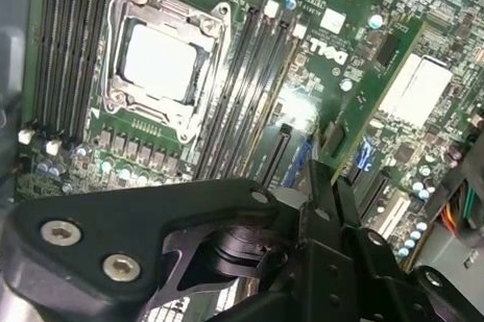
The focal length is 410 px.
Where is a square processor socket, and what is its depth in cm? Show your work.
Location: (167, 46)
Edge pixels: (136, 112), (180, 1)
Apparent span = √((180 − 136)² + (112 − 1)²) = 119 px
Real span ≈ 8.3 cm
Distance = focal length × real span / apparent span = 410 × 8.3 / 119 = 28.6 cm
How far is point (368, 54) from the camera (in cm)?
27.2
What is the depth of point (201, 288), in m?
0.10
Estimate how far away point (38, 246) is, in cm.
6.6
